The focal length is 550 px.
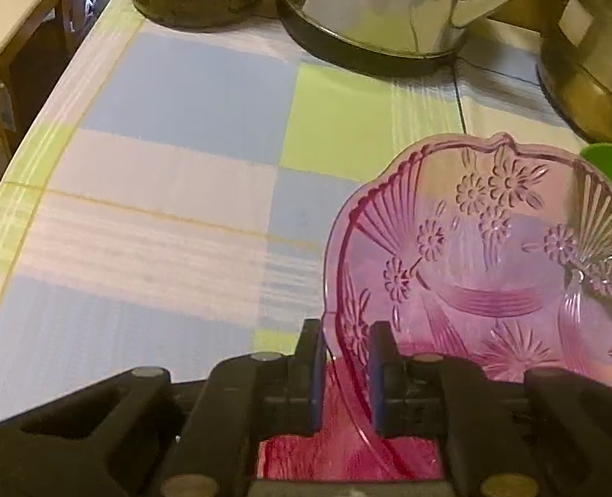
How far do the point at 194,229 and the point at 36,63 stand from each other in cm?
127.6

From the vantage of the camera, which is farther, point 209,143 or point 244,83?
point 244,83

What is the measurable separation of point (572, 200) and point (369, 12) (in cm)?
35.2

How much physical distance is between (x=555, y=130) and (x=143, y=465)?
0.587 m

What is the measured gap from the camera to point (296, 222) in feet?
1.384

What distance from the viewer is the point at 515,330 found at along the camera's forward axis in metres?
0.216

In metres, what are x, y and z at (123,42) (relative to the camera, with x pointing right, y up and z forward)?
(-0.189, 0.204, 0.504)

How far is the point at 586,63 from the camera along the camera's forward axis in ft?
1.636

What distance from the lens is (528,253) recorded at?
0.224m

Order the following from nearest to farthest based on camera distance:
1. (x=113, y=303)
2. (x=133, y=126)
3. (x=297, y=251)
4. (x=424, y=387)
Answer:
1. (x=424, y=387)
2. (x=113, y=303)
3. (x=297, y=251)
4. (x=133, y=126)

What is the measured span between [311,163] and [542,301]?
0.278m

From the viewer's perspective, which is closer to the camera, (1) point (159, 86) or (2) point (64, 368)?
(2) point (64, 368)

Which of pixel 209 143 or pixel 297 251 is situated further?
pixel 209 143

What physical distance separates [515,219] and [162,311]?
237 millimetres

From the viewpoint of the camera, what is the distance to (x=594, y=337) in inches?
8.30

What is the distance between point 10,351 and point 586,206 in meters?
0.344

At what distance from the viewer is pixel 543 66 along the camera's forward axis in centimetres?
57.5

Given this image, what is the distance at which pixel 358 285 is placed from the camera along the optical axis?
181mm

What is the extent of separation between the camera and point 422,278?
208mm

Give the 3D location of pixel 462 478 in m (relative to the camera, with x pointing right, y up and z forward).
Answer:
(0.019, -0.030, 0.063)

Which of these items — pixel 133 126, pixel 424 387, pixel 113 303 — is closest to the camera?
pixel 424 387

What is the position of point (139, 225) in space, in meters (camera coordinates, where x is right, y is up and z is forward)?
(-0.124, 0.015, 0.391)

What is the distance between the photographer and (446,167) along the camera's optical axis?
212mm
